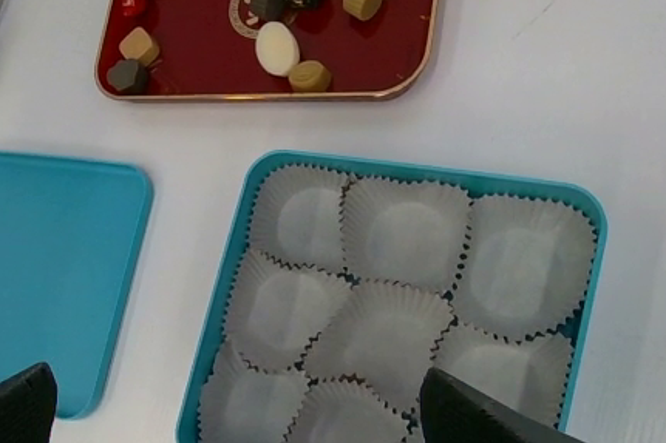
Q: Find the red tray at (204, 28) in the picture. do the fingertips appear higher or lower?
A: In the picture, the fingertips appear lower than the red tray at (204, 28).
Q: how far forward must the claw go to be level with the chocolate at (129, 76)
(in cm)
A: About 32.2 centimetres along the axis.
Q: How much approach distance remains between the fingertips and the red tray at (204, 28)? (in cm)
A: Around 35.3 centimetres forward.
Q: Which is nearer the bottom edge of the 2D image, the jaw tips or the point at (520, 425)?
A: The point at (520, 425) is nearer the bottom of the 2D image than the jaw tips.
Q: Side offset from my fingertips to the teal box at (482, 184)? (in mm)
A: About 123 millimetres right, I think.
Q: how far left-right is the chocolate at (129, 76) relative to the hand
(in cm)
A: Roughly 8.3 centimetres left for the chocolate at (129, 76).
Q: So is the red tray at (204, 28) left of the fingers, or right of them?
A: The answer is left.
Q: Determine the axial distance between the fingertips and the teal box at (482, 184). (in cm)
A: The teal box at (482, 184) is 16.4 centimetres ahead.
